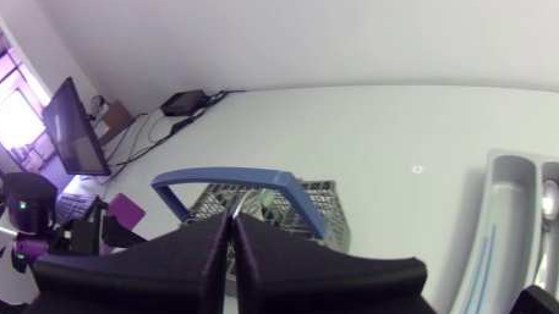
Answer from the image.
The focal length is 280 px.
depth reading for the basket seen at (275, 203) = 35.3 centimeters
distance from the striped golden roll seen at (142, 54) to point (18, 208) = Can't see any striped golden roll
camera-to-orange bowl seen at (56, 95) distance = No orange bowl in this image
